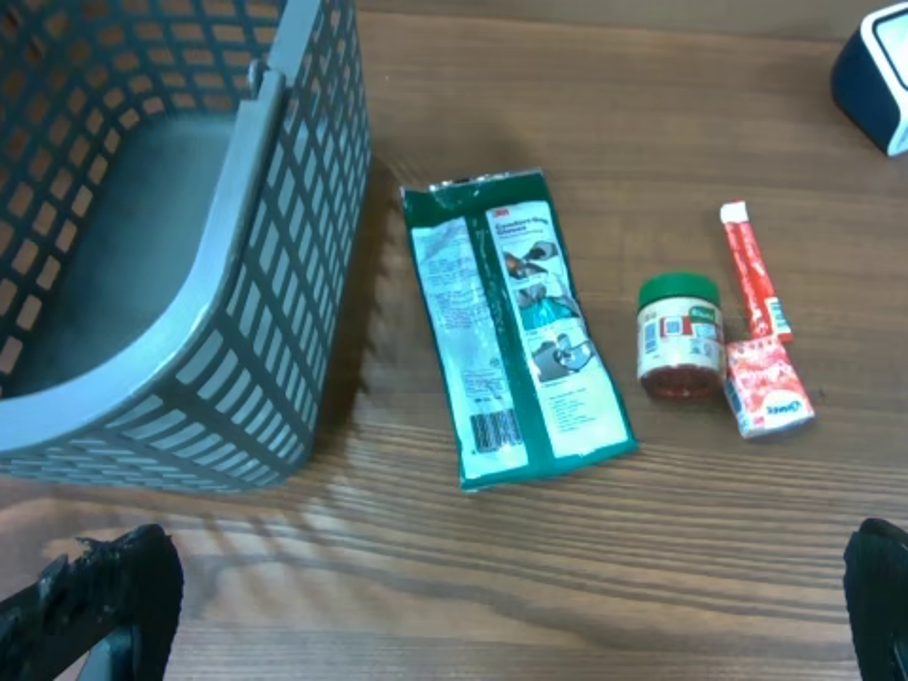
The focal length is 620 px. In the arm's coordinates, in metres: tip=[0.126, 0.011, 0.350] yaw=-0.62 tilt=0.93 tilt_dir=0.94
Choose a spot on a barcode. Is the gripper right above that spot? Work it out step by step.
Barcode: at (494, 426)
Spot straight below the gripper: (512, 633)
Offset right in the image: about -0.016 m
Offset up in the image: about 0.145 m
Image right, in the arm's axes = (cos(yaw), sin(yaw)) = (cos(-0.62), sin(-0.62)) = (0.814, -0.581)
Image up, in the arm's axes = (-sin(yaw), cos(yaw)) = (0.581, 0.814)
Move = offset right * image right + offset up * image up = -0.016 * (0.814, -0.581) + 0.145 * (0.581, 0.814) = (0.071, 0.127) m
Goal = tip + move = (0.126, 0.011) + (0.071, 0.127) = (0.197, 0.138) m
Length of the move = sqrt(0.071^2 + 0.127^2) = 0.145 m
Lined up (within 0.02 m)? 0.145 >= 0.02, so no
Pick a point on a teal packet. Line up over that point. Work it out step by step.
Teal packet: at (532, 394)
Spot straight below the gripper: (512, 633)
Offset right in the image: about 0.012 m
Offset up in the image: about 0.172 m
Image right, in the arm's axes = (cos(yaw), sin(yaw)) = (cos(-0.62), sin(-0.62)) = (0.814, -0.581)
Image up, in the arm's axes = (-sin(yaw), cos(yaw)) = (0.581, 0.814)
Move = offset right * image right + offset up * image up = 0.012 * (0.814, -0.581) + 0.172 * (0.581, 0.814) = (0.110, 0.133) m
Goal = tip + move = (0.126, 0.011) + (0.110, 0.133) = (0.236, 0.144) m
Length of the move = sqrt(0.110^2 + 0.133^2) = 0.173 m
Lined up already (within 0.02 m)? 0.173 >= 0.02, so no
